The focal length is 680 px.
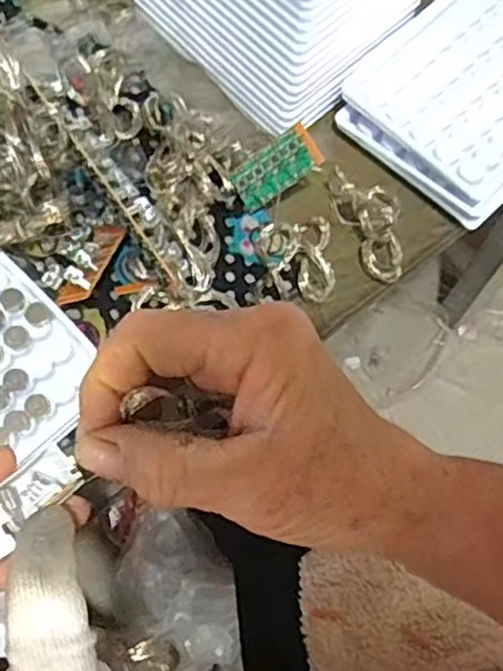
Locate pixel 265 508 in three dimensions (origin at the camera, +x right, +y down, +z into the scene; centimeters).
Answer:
(0.4, 5.2, 20.0)

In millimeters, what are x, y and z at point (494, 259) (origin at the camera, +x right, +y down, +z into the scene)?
(318, -95, 931)

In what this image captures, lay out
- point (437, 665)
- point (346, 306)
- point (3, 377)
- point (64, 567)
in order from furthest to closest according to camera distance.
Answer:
point (437, 665) → point (346, 306) → point (3, 377) → point (64, 567)

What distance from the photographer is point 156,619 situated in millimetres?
816

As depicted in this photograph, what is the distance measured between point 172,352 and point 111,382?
23 mm

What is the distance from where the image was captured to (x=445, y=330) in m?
1.097

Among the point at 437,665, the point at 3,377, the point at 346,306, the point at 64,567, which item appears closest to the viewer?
the point at 64,567

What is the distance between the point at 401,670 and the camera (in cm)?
38.3

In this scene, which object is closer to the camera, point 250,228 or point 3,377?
point 3,377

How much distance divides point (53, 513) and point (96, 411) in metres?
0.035

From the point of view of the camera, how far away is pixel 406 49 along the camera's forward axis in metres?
0.389

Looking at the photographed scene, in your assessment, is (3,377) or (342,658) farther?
(342,658)

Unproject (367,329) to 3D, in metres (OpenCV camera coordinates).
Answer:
(0.184, -0.006, 1.100)

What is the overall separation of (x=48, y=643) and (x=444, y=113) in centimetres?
31.9

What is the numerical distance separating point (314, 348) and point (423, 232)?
180 mm

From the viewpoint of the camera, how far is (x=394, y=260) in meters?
0.358

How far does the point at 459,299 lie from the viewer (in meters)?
1.015

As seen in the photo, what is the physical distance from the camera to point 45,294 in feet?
1.073

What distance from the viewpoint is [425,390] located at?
1.061 metres

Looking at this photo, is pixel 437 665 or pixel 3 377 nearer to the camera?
pixel 3 377

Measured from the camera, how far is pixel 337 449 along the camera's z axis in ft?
0.670

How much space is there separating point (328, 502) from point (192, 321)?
69 mm

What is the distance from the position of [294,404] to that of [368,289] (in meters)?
0.163
